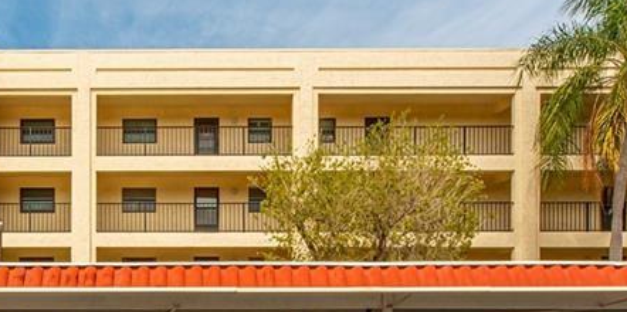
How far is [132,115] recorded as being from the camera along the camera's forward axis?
25722mm

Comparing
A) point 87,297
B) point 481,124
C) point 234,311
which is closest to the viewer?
point 87,297

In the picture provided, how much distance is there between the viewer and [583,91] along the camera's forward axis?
21.3m

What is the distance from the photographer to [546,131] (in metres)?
21.8

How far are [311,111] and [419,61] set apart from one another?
13.3 feet

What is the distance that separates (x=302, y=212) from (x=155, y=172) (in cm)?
804

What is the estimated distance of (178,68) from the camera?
2425cm

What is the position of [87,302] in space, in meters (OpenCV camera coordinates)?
(-3.56, 2.32, 10.79)

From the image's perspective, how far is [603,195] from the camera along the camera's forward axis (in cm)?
2725

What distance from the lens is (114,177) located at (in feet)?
81.3

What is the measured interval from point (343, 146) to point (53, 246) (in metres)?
10.3

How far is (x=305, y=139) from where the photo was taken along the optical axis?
81.2ft

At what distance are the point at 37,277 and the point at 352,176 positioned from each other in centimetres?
1032

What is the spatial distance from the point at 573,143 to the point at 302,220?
11686 mm

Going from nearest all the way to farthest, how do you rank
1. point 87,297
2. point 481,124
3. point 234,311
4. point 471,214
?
point 87,297 → point 234,311 → point 471,214 → point 481,124

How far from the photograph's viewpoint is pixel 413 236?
18318mm

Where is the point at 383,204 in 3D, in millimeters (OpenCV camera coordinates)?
(1580, 1186, 17691)

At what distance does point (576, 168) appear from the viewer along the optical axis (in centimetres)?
2580

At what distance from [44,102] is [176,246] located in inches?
278

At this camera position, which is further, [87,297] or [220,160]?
[220,160]

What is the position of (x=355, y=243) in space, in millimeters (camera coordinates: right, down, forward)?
(956, 2154, 18030)

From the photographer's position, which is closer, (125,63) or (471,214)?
(471,214)

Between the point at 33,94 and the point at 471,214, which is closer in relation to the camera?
the point at 471,214
